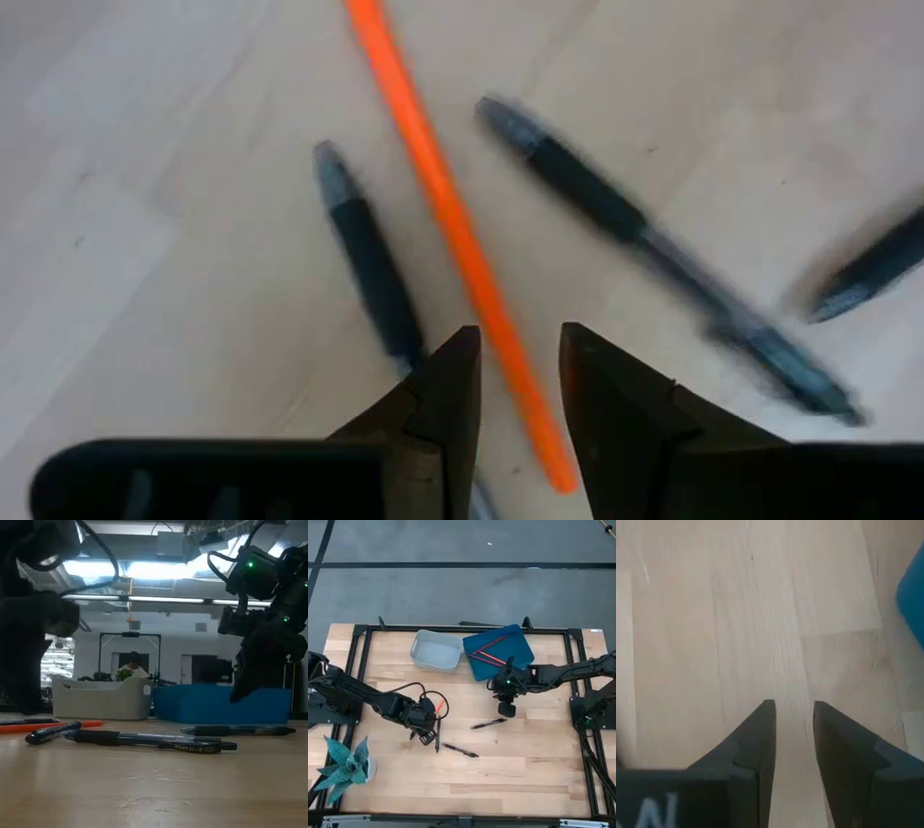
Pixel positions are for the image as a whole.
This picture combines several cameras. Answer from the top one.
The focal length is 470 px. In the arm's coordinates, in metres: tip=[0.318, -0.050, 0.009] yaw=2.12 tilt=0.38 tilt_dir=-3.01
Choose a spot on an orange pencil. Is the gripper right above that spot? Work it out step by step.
Orange pencil: pixel (447, 231)
Spot straight below the gripper: (494, 335)
Offset right in the image ≈ -0.012 m
Offset up in the image ≈ 0.028 m
Image right, in the arm's axes = (cos(yaw), sin(yaw)) = (cos(2.12), sin(2.12)) = (-0.522, 0.853)
Image up, in the arm's axes = (-sin(yaw), cos(yaw)) = (-0.853, -0.522)
Move = offset right * image right + offset up * image up = -0.012 * (-0.522, 0.853) + 0.028 * (-0.853, -0.522) = (-0.018, -0.025) m
Goal = tip + move = (0.318, -0.050) + (-0.018, -0.025) = (0.300, -0.075) m
Distance to move = sqrt((-0.018)^2 + (-0.025)^2) = 0.031 m
Lined up (within 0.02 m)? 0.031 >= 0.02, so no
